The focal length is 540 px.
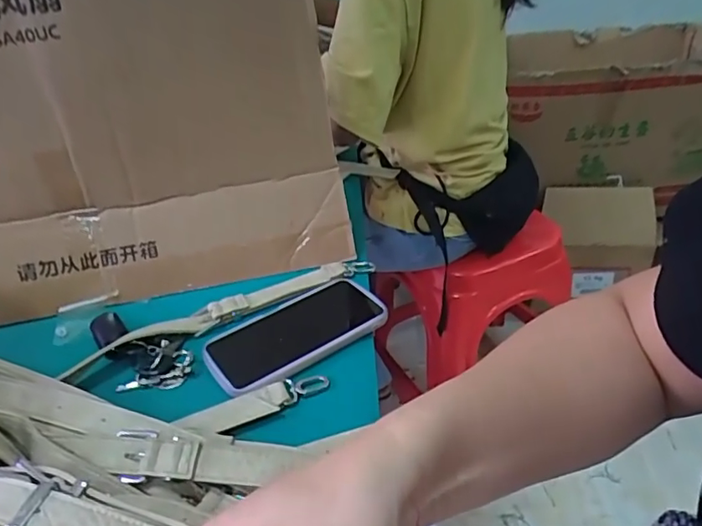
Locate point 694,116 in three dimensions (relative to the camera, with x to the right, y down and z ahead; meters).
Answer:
(0.817, -0.349, 1.286)

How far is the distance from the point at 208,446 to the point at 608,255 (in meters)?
1.33

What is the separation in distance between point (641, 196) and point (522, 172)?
22.48 inches

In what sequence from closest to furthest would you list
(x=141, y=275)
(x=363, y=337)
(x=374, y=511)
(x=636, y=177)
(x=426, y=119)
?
1. (x=374, y=511)
2. (x=363, y=337)
3. (x=141, y=275)
4. (x=426, y=119)
5. (x=636, y=177)

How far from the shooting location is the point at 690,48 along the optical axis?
56.08 inches

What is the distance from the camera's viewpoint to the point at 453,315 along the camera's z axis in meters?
1.05

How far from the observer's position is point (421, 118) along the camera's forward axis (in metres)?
0.84

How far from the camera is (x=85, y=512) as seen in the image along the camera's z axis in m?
0.29

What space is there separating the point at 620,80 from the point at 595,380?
1.17m

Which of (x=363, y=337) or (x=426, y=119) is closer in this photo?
(x=363, y=337)

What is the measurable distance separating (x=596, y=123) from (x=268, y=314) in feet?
3.60

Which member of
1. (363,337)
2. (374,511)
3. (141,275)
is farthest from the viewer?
(141,275)

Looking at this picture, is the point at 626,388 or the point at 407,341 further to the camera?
the point at 407,341

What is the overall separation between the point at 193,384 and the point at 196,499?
148 millimetres

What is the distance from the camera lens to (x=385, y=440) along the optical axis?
227 mm

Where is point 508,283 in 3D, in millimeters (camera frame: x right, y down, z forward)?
(304, 40, 1044)

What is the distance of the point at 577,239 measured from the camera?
142.3cm

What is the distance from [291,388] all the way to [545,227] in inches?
30.44

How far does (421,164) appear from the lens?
0.88m

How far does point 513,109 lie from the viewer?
1.33 meters

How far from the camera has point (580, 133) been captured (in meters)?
1.33

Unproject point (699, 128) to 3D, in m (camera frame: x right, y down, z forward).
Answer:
(0.846, -0.327, 1.316)

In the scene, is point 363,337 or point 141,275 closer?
point 363,337
